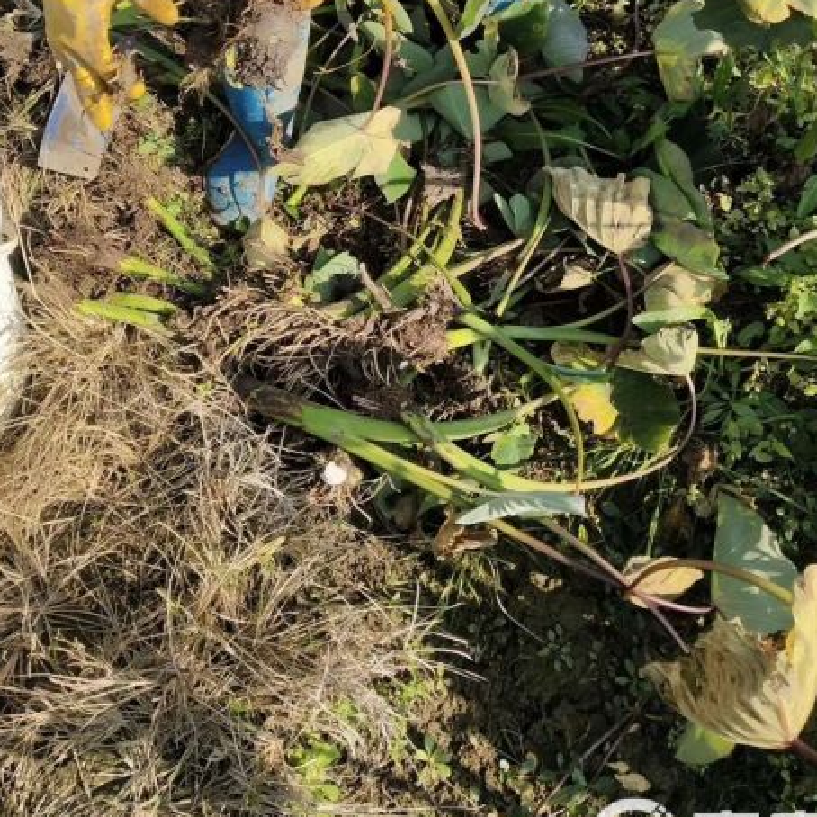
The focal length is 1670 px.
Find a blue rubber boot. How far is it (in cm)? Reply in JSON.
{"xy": [254, 143], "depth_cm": 166.2}
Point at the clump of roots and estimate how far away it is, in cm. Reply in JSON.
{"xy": [240, 27], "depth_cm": 139.8}
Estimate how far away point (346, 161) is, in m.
1.54
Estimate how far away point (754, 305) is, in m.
1.60
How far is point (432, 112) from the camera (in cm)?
166.7
